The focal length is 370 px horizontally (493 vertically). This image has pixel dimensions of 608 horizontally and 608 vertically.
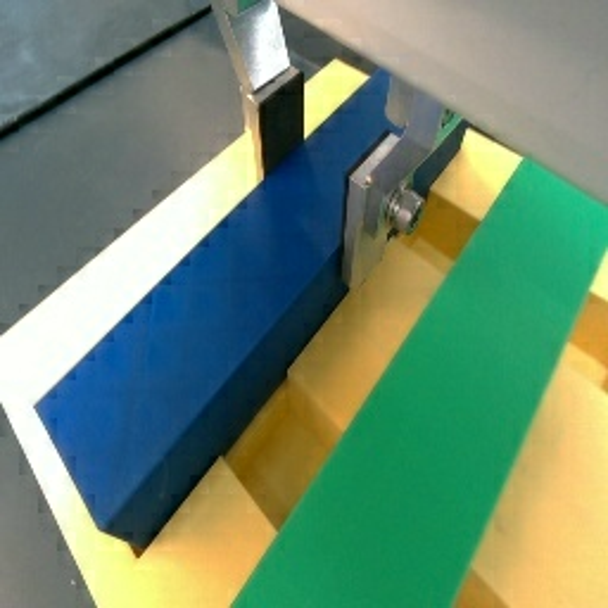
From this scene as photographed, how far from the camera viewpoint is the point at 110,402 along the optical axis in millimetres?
115

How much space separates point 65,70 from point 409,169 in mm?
356

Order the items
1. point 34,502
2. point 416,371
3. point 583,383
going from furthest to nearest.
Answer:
point 34,502 > point 583,383 > point 416,371

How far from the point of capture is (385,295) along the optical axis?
0.499 ft

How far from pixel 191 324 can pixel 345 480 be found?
6.5 centimetres

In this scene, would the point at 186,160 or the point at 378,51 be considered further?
the point at 186,160

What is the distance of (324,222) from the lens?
0.143 m

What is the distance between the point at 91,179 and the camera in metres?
0.284

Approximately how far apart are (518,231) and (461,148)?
3.12 inches

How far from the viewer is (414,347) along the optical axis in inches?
4.35

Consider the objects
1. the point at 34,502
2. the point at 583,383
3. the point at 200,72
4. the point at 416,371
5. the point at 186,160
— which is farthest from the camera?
the point at 200,72

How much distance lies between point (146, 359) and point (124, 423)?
17 millimetres

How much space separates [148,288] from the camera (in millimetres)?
160

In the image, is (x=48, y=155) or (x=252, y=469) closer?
(x=252, y=469)

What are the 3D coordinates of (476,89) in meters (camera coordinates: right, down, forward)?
(0.031, -0.028, 0.063)

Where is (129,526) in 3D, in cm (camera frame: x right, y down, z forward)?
(-5.0, 4.9, 10.9)

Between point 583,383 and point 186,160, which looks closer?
point 583,383

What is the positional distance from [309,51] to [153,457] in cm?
33.5

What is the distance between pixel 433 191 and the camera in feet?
0.596

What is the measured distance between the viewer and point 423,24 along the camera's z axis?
6.4 cm

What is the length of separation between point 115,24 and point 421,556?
426mm

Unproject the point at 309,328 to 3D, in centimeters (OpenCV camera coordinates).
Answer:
(0.5, 0.7, 14.2)

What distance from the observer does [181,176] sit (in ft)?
0.916
